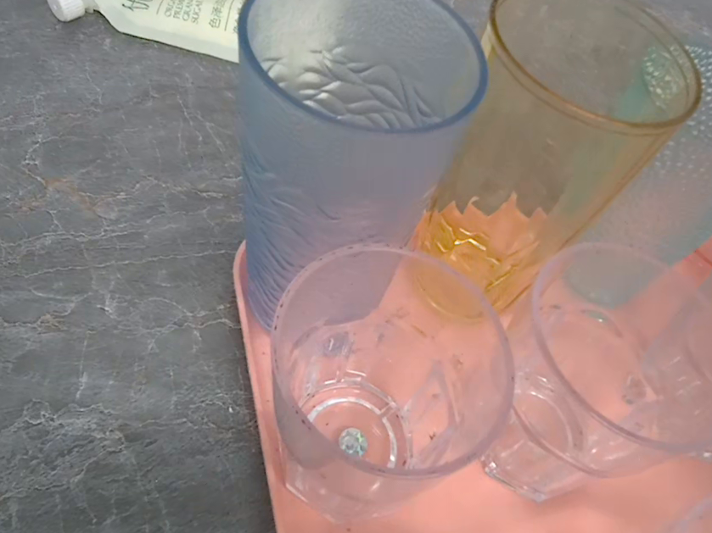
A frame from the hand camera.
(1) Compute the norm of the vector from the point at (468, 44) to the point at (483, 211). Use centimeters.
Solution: 6.6 cm.
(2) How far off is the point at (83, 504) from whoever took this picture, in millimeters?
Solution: 226 mm.
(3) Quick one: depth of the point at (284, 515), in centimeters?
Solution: 23.6 cm.
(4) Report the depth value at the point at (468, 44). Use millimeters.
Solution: 211 mm.
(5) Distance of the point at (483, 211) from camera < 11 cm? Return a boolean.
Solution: False
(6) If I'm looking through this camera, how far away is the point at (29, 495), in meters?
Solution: 0.223 m.
